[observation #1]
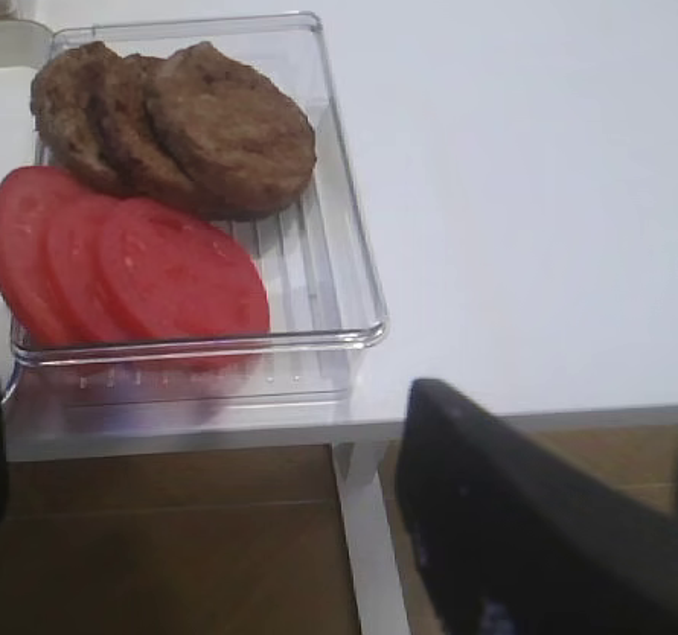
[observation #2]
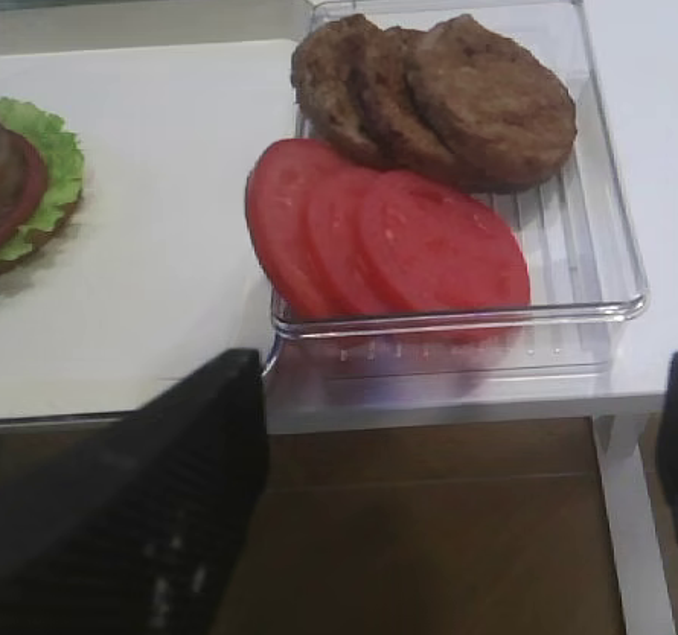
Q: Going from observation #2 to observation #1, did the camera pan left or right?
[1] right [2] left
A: [1] right
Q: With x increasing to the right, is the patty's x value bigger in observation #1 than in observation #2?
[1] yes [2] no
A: [2] no
